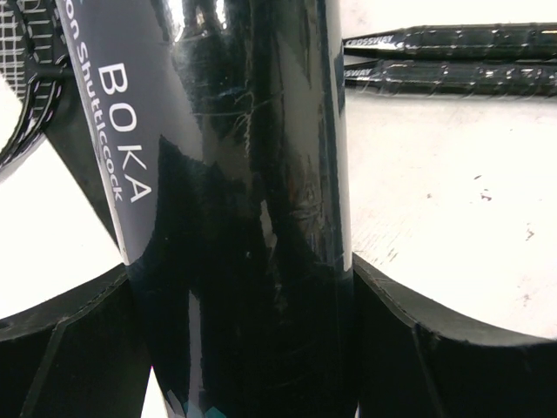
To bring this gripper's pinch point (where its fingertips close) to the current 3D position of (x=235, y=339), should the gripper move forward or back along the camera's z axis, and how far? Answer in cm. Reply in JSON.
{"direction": "back", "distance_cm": 5.9}

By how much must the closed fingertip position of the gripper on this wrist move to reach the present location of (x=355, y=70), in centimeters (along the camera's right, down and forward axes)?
(6.5, -11.8, 12.2)

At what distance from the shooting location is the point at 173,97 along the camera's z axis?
0.08 metres

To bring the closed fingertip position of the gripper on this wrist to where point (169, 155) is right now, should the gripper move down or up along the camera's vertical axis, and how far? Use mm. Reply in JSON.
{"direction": "up", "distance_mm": 30}

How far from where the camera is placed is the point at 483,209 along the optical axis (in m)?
0.29

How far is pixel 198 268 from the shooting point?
8.6 centimetres

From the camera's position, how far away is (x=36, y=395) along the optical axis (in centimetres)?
6.1

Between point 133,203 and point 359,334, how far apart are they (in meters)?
0.07

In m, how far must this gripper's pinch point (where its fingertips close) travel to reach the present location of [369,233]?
0.17

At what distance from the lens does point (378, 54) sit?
10.89 inches

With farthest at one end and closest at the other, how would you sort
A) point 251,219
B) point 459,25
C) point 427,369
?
1. point 459,25
2. point 251,219
3. point 427,369

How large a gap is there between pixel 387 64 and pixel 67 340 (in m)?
0.27

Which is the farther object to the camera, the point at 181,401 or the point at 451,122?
the point at 451,122

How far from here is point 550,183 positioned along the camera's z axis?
0.951 ft

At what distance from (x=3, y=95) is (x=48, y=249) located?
0.13 metres

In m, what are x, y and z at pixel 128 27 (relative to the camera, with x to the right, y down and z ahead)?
(-0.030, -0.036, 0.074)

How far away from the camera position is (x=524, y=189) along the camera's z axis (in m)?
0.29

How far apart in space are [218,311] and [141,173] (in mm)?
36

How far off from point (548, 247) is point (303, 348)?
0.28 meters

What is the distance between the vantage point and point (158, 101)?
7.7 centimetres

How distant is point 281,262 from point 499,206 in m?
0.27

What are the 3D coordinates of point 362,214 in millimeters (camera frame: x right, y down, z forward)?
(65, 4, 295)

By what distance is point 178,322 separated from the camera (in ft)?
0.30

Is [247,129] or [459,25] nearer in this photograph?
[247,129]

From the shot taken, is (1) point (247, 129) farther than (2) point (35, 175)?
No

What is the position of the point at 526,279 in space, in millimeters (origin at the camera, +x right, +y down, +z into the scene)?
(189, 53, 291)

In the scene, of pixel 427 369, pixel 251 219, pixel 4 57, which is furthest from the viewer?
pixel 4 57
